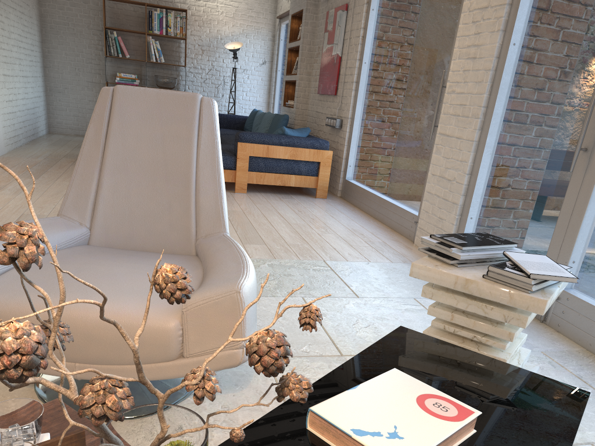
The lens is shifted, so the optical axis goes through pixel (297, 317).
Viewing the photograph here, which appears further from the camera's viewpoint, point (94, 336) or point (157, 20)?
point (157, 20)

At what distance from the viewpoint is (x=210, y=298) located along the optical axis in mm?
1398

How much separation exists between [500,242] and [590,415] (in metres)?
0.77

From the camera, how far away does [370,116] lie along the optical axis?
5391 millimetres

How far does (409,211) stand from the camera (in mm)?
4465

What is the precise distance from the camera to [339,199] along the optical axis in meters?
5.94

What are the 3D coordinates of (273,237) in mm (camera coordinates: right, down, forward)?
(-186, -629, 4002)

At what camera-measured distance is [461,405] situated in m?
1.20

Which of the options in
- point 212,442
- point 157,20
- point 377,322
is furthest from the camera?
point 157,20

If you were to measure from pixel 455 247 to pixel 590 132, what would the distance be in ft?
4.26

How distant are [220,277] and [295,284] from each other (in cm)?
154

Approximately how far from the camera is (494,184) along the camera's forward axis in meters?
3.42

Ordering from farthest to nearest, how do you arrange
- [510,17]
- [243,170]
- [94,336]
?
[243,170], [510,17], [94,336]

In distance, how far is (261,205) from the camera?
5099 mm

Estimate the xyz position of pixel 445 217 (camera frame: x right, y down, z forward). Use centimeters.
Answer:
(112, -76, 383)

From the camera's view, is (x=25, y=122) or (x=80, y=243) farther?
(x=25, y=122)

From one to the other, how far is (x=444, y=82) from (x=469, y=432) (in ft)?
11.9

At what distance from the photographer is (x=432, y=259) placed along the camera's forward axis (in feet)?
6.55

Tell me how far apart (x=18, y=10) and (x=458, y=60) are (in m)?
6.44

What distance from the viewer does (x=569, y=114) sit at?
2.80 m

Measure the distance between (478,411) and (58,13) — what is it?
32.3 feet

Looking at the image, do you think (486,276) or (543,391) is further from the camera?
(486,276)

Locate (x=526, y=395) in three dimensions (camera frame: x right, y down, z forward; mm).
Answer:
(632, 215, 1397)
